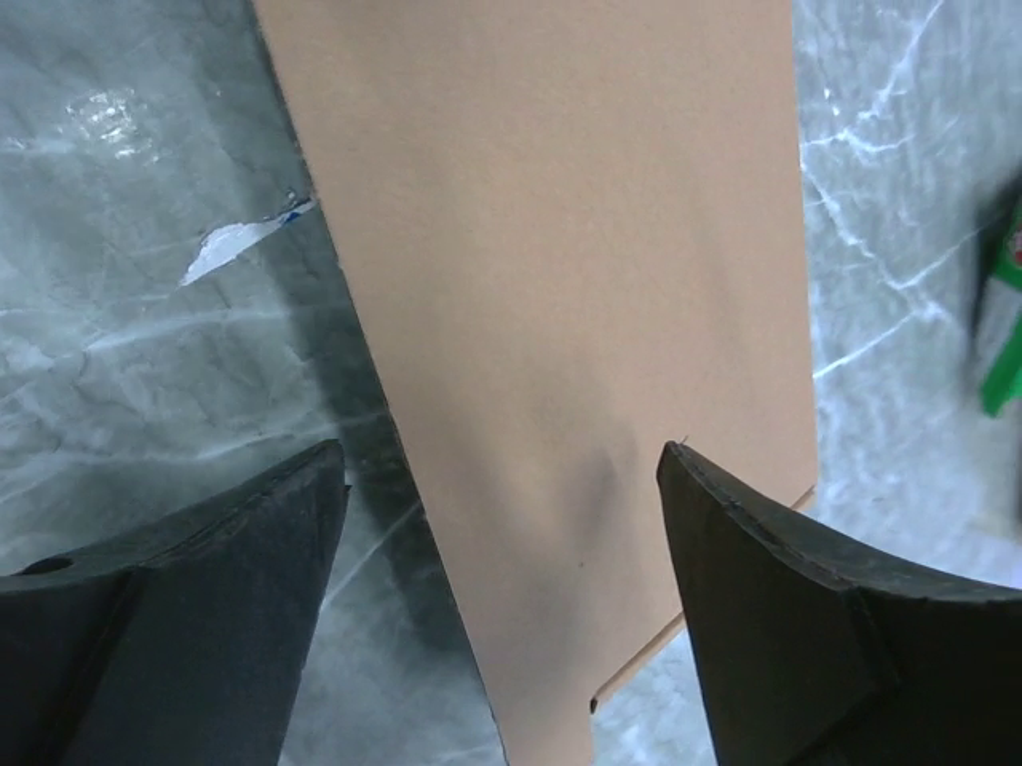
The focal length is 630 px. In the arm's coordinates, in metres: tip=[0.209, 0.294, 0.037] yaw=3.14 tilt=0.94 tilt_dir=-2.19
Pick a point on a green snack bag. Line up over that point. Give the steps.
Green snack bag: pixel (998, 339)
Where the gripper would land: (500, 457)
Gap right in the picture ≈ 0.405 m
Gap up in the picture ≈ 0.004 m
Picture right, in the arm's axes = (cos(yaw), sin(yaw)) = (cos(3.14), sin(3.14)) = (-1.000, 0.002)
Picture up, in the arm's axes = (-sin(yaw), cos(yaw)) = (-0.002, -1.000)
Move = gap right · picture right + gap up · picture up = 0.405 · (-1.000, 0.002) + 0.004 · (-0.002, -1.000) = (-0.405, -0.003) m
Target = tip + move = (0.209, 0.294) + (-0.405, -0.003) = (-0.196, 0.291) m
Distance to move = √((-0.405)² + (-0.003)²) = 0.405 m
Lined up to begin with (within 0.02 m)? 0.405 ≥ 0.02, so no
